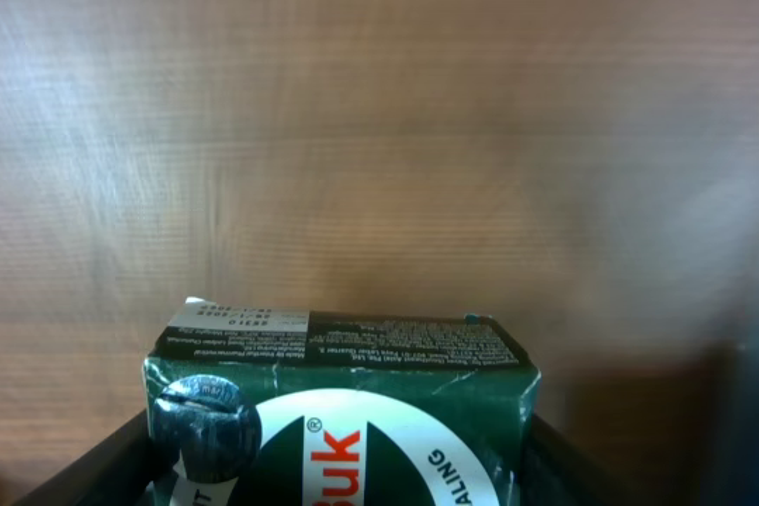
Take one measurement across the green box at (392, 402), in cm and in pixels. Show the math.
True size ≈ 6.1 cm
Edge pixels: (148, 402), (533, 402)
Size in pixels = 533 - 148 = 385 px
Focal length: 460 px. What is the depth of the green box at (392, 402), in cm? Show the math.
Depth = focal length × true size / size in pixels = 460 × 6.1 / 385 = 7.3 cm
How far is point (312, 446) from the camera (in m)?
0.07
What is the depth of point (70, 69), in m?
0.14
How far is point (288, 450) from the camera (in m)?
0.07
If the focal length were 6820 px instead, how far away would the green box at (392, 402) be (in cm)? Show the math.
Depth = focal length × true size / size in pixels = 6820 × 6.1 / 385 = 108.1 cm
